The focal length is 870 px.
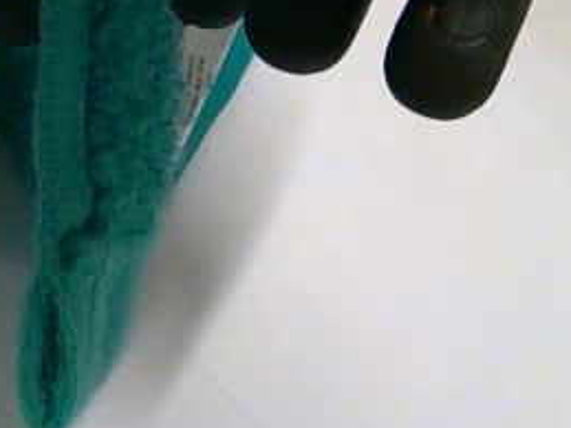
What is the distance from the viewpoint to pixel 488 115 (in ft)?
1.200

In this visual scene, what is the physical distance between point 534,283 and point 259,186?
12.6 cm

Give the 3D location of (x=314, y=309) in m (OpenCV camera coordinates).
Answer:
(0.006, 0.022, 0.210)

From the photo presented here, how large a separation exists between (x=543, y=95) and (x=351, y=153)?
206 mm

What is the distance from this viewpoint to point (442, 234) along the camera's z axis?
0.277 metres

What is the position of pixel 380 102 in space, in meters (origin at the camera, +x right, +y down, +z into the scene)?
(0.032, -0.038, 0.299)

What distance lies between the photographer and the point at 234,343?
0.185 metres

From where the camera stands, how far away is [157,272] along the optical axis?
0.179m

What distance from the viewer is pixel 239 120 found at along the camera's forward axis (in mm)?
232

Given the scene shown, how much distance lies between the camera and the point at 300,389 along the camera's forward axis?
0.192 m

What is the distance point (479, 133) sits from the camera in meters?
0.348

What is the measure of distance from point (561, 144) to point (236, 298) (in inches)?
10.33

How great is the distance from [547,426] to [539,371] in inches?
0.76

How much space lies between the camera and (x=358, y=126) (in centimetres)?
27.8

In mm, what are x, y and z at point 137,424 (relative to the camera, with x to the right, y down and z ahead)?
(-26, 36, 156)

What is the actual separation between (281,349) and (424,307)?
0.213ft

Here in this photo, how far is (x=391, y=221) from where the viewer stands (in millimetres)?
259
